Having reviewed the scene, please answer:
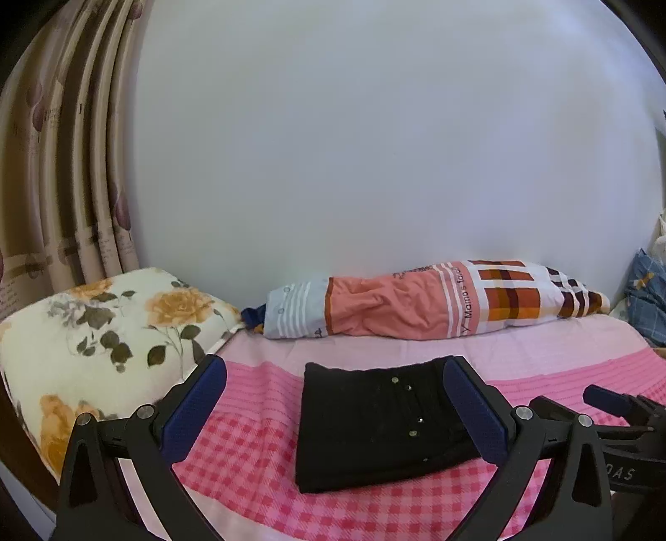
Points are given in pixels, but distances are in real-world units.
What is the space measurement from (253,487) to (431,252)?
0.633m

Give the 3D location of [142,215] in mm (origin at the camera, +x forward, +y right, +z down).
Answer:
(734, -689, -207)

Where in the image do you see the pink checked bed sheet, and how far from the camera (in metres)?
(258, 454), 0.285 metres

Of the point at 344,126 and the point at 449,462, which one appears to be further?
the point at 344,126

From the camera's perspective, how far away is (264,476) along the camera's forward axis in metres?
0.236

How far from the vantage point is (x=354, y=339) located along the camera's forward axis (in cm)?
56.3

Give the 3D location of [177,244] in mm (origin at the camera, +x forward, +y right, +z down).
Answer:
(746, -520, -93)

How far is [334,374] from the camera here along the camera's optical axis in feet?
1.317

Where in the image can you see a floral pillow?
(103, 333)

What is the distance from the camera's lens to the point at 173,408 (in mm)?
66

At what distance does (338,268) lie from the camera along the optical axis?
691 millimetres

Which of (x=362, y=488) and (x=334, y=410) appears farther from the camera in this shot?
(x=334, y=410)

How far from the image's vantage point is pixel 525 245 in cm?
58.2

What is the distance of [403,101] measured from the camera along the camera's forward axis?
1.719 feet

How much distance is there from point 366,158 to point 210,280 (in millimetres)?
593

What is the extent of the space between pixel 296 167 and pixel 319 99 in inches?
7.65

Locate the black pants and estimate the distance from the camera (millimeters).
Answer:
(375, 425), 298 millimeters

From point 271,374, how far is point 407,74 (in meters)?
0.755

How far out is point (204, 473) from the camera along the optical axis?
0.239 m

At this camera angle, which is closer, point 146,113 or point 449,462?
point 449,462
